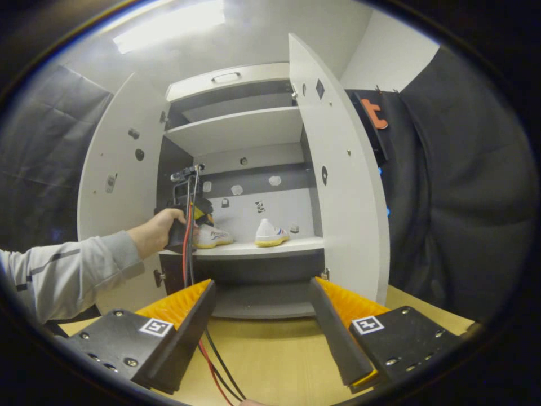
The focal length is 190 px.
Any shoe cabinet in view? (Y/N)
Y
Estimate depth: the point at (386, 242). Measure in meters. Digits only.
0.156
